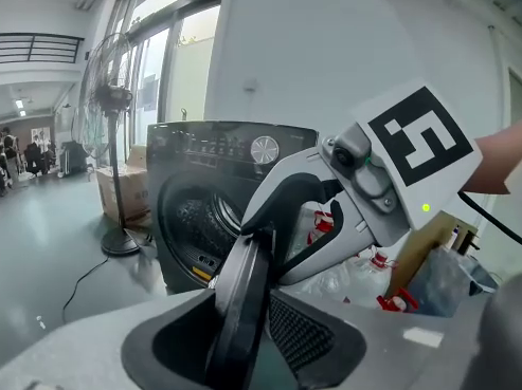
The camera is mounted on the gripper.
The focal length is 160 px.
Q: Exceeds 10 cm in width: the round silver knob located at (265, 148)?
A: no
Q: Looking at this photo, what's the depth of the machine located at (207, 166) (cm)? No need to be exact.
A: About 42 cm.
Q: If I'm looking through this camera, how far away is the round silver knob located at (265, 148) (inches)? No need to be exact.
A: That's 13 in.
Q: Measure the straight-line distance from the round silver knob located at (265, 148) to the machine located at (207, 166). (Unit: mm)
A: Close to 170 mm.
